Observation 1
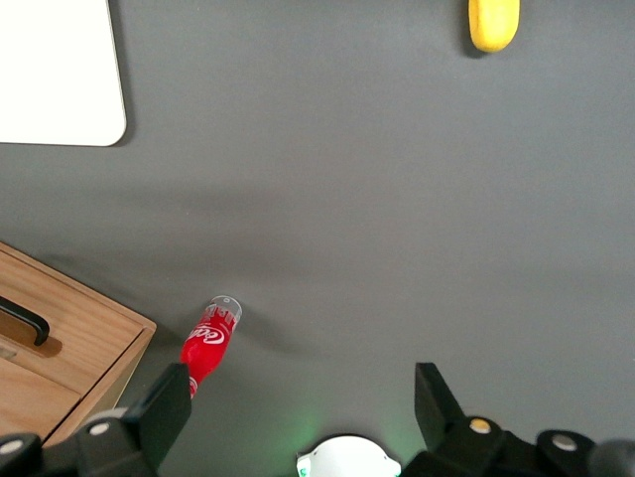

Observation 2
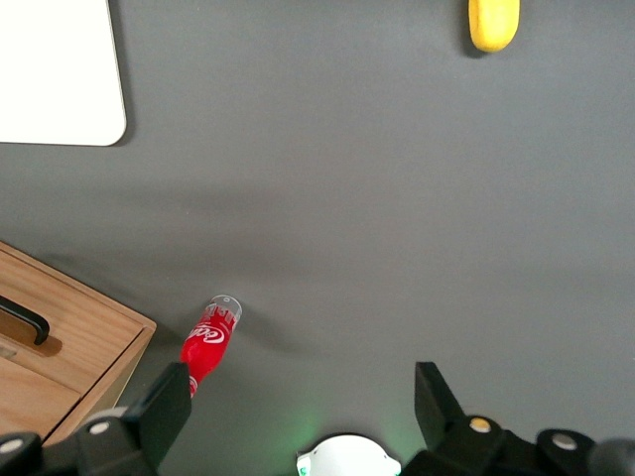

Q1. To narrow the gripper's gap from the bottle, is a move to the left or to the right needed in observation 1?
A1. Left.

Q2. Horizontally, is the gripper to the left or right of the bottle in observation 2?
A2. Right.

